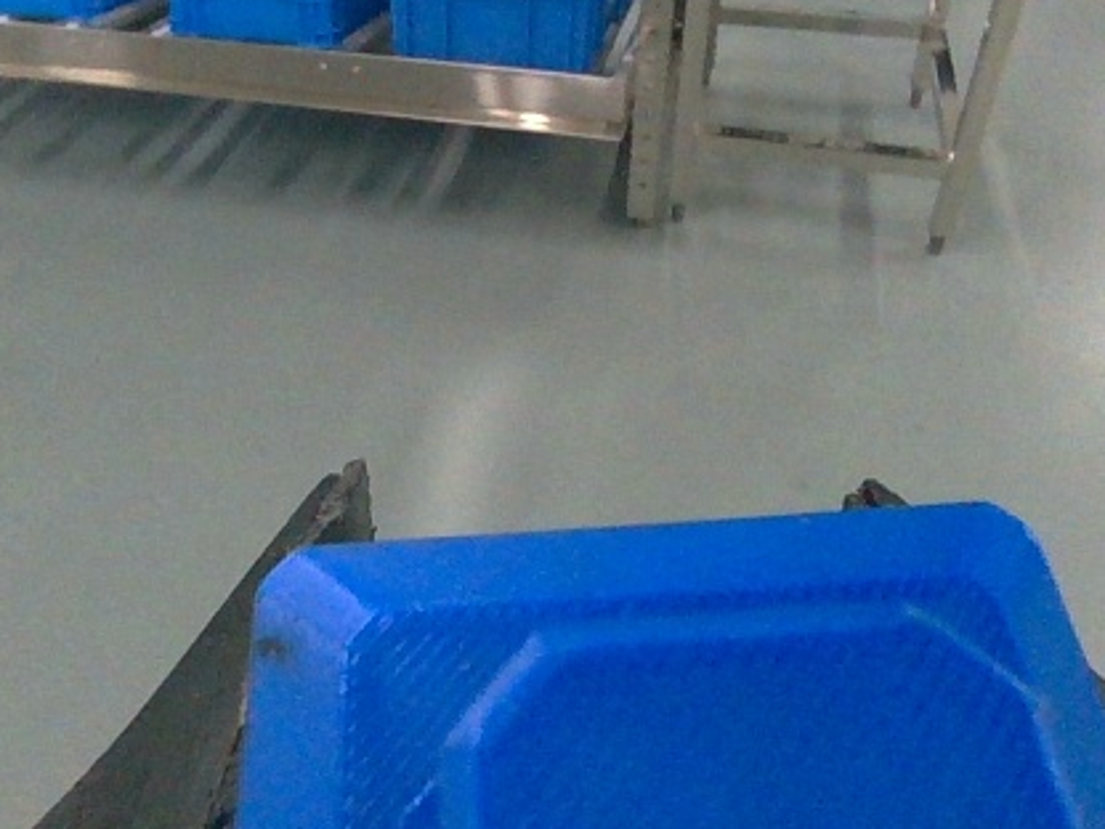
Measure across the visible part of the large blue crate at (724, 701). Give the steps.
True size ≈ 5.0 cm
Edges: (251, 701), (1101, 701)
Apparent size = 1101 − 251 = 850 px
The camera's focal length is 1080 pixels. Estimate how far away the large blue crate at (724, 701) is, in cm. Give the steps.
Distance from the camera = focal length × true size / apparent size = 1080 × 5.0 / 850 = 6.4 cm
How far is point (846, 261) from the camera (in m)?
1.903
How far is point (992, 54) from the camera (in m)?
1.658
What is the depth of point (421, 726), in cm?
6.1
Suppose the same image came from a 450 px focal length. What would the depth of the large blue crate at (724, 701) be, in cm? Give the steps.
Distance from the camera = focal length × true size / apparent size = 450 × 5.0 / 850 = 2.6 cm
